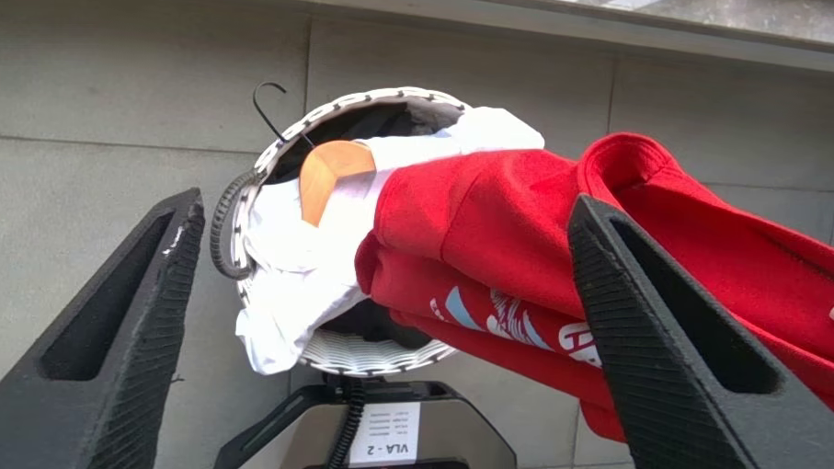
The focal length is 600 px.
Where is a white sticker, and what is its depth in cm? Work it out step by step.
Pixel: (383, 435)
Opposite edges: (356, 435), (418, 435)
Span in the image = 418 - 356 = 62 px
Real span ≈ 9.7 cm
Depth = focal length · real span / span in the image = 600 · 9.7 / 62 = 93.9 cm
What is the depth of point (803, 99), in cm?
132.9
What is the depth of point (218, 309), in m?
1.079
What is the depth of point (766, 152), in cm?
132.7
